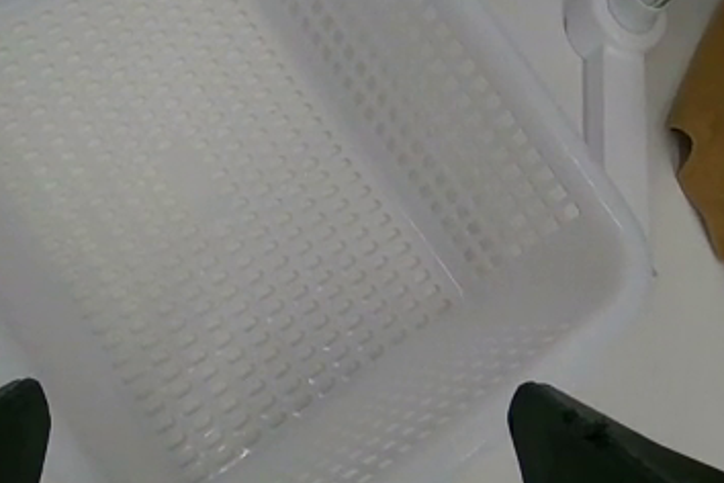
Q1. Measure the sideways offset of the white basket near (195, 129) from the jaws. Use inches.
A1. Left 2.1 inches.

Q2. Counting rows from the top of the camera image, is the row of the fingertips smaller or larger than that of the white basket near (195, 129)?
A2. Larger.

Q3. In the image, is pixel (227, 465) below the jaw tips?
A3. Yes.

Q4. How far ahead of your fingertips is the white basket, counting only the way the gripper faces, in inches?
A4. 10.5 inches.

